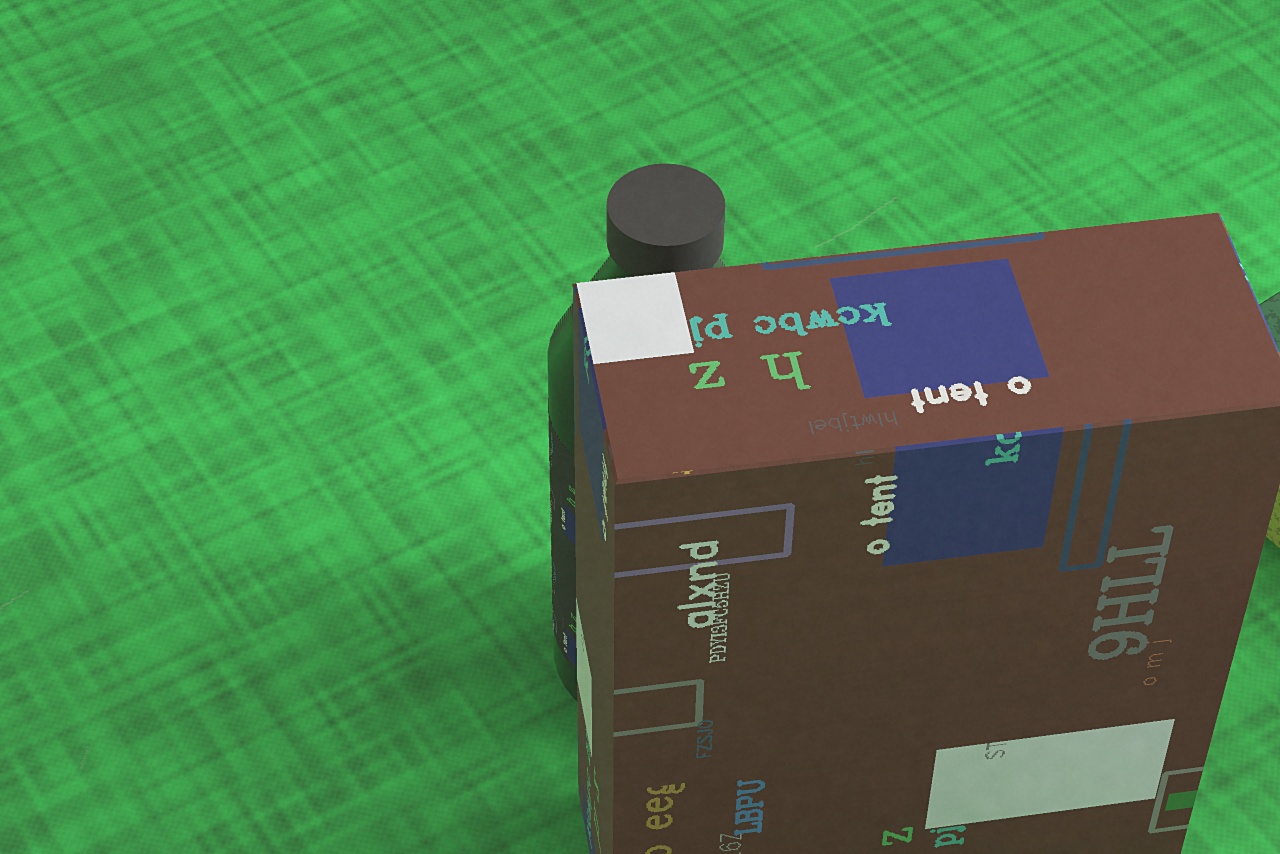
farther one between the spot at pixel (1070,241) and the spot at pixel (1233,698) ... The spot at pixel (1233,698)
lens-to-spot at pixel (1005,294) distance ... 672 millimeters
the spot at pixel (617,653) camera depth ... 678 millimeters
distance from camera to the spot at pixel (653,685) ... 690 millimeters
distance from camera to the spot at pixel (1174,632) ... 709 millimeters
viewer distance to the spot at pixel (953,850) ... 766 millimeters
